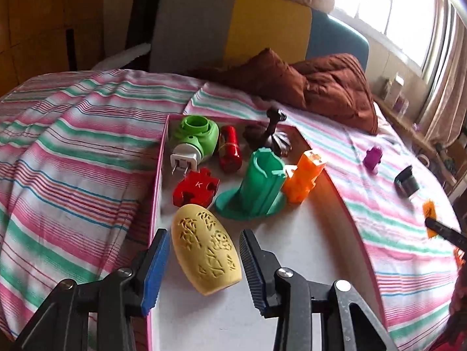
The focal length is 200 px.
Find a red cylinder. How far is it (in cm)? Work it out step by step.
Location: (229, 149)
Endpoints: (217, 151), (239, 148)
Span in pixels = √((239 - 217)² + (151 - 148)²) = 22 px
True span ≈ 2.5 cm
Depth = focal length · true span / span in pixels = 200 · 2.5 / 22 = 22.7 cm
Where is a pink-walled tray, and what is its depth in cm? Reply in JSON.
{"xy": [156, 187], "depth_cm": 16.5}
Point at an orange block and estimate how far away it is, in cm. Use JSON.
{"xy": [303, 176], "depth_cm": 18.1}
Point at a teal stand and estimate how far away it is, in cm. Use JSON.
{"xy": [258, 187], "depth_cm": 16.0}
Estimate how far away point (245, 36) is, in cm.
73.7
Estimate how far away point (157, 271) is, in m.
0.09
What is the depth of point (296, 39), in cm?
69.2
